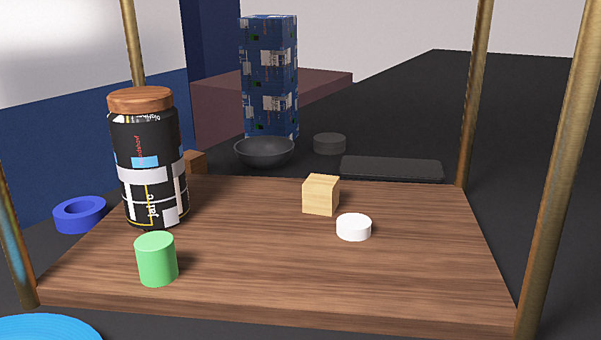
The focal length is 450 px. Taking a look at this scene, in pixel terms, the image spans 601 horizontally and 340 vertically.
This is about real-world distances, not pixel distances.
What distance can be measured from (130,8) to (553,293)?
20.42 inches

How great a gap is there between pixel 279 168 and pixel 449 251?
11.65 inches

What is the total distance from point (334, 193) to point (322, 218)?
2.9 centimetres

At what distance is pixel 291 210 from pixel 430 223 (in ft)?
0.483

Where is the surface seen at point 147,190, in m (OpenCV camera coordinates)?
(-0.147, 0.020, 0.429)

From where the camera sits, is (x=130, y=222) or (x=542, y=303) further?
(x=130, y=222)

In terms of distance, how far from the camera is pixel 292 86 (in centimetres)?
71.2

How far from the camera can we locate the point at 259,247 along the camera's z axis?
42.4 centimetres

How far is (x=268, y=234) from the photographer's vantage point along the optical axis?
1.461 feet

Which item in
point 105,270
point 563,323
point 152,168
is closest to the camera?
point 563,323

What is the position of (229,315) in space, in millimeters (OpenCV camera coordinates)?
(-57, 116, 355)

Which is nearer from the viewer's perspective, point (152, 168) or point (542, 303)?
point (542, 303)

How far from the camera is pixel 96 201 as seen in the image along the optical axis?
513mm

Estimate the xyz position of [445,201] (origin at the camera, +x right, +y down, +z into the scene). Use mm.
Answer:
(164, 36, 504)

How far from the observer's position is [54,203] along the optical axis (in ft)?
8.289

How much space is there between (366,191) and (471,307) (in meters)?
0.210

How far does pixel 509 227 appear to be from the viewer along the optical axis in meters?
0.484

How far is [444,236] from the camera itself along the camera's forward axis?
43.8 cm

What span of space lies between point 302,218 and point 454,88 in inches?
29.90

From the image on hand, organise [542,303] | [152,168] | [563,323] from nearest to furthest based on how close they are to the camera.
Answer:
[542,303] → [563,323] → [152,168]

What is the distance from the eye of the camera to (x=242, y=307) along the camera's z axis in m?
0.351

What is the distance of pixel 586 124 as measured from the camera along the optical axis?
0.835 ft

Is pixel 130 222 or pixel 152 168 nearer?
pixel 152 168
